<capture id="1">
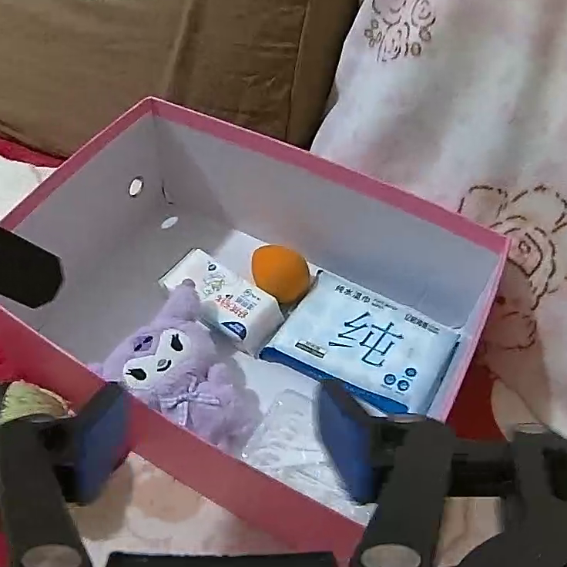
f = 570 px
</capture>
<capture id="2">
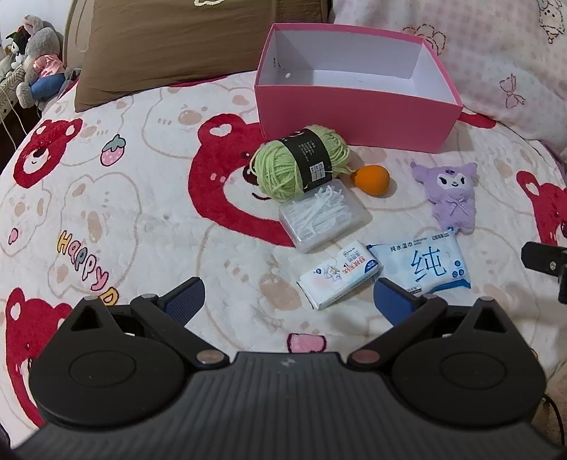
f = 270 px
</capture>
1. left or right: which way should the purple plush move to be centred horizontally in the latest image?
left
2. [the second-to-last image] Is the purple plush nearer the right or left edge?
left
